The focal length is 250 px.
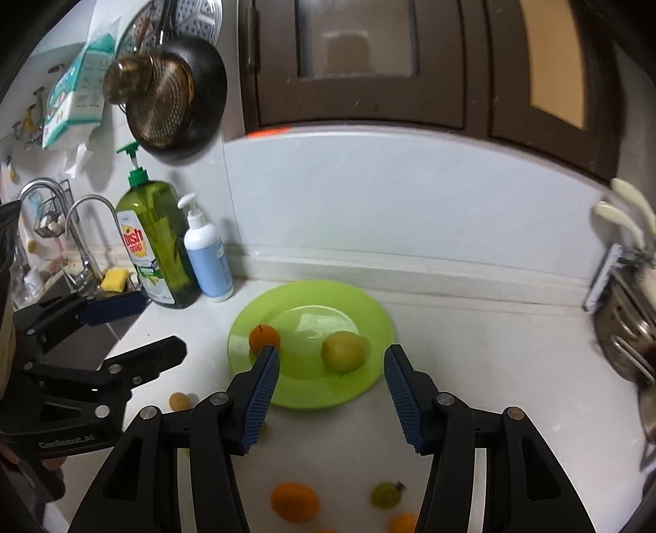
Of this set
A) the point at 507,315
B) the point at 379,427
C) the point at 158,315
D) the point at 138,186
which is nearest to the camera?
the point at 379,427

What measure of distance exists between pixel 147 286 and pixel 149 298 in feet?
0.30

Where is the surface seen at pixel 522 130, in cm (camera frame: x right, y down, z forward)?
(31.4, -24.9, 26.8)

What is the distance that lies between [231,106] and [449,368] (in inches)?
19.99

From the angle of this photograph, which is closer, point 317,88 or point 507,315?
point 317,88

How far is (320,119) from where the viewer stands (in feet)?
1.13

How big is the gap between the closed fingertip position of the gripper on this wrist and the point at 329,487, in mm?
172

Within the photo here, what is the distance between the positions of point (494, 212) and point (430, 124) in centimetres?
16.7

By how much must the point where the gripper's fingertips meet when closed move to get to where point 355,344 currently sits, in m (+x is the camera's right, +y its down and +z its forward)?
(0.026, 0.033, 0.147)

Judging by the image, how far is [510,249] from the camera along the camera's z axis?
33.8 centimetres

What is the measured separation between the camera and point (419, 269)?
1.271ft

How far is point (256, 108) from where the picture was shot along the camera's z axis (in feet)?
1.12

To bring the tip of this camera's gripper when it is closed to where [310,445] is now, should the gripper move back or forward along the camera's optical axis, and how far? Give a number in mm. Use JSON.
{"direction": "forward", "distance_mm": 94}

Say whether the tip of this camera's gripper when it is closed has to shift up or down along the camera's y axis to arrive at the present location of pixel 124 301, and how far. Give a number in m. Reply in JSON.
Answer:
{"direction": "up", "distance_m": 0.022}

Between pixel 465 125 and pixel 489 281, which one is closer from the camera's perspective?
pixel 465 125

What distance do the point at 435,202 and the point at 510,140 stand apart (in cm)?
19.1

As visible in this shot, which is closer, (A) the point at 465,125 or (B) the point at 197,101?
(B) the point at 197,101

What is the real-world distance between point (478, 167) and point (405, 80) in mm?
172

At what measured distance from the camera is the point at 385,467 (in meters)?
0.20

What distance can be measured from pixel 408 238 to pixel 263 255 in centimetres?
25.3

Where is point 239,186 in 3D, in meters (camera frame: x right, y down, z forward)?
(-0.148, -0.153, 0.369)

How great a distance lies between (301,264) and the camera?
0.42 metres

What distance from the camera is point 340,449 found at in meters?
0.22

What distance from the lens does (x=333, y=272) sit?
419 millimetres

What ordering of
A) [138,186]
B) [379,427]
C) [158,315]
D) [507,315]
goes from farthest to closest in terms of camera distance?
[158,315]
[507,315]
[138,186]
[379,427]

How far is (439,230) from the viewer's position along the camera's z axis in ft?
1.16

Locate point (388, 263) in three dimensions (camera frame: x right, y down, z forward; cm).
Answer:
(9.1, -2.9, 39.7)
